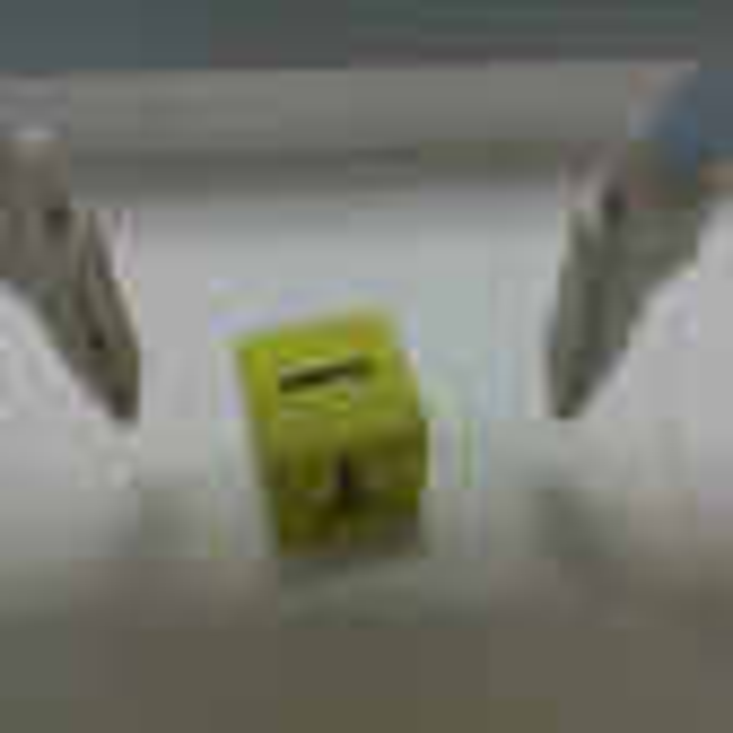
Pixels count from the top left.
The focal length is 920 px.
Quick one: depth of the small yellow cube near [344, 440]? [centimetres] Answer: approximately 17 centimetres
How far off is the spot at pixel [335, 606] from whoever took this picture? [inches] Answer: approximately 8 inches
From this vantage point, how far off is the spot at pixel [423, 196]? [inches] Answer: approximately 11 inches
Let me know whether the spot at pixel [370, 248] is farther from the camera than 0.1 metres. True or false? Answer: true
